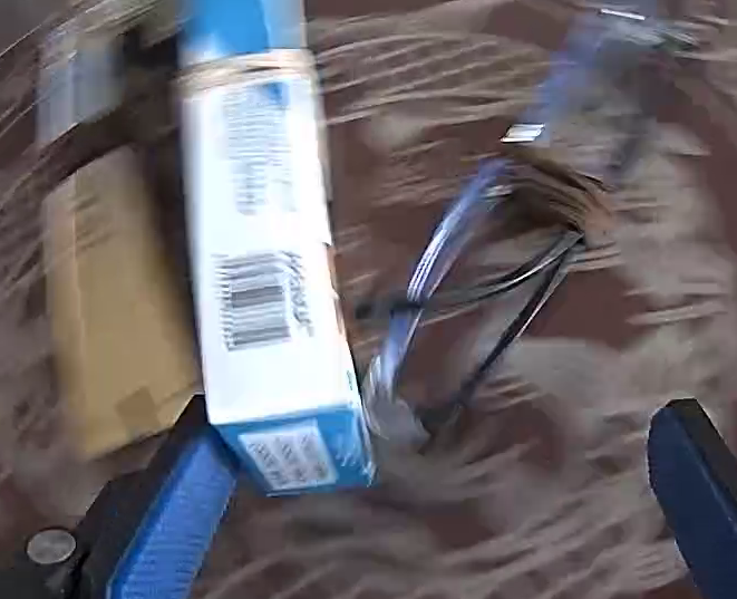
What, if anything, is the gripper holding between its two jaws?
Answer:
The gripper is not holding anything between its jaws.
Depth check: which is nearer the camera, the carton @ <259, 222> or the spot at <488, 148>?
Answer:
carton @ <259, 222>
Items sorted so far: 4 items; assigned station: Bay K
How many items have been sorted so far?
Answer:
4 items
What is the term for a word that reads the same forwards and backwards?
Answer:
A palindrome
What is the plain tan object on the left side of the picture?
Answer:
A cardboard box
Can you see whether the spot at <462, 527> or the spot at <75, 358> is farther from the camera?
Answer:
spot at <75, 358>
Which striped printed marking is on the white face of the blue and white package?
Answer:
A barcode
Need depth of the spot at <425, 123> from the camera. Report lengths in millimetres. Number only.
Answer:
168
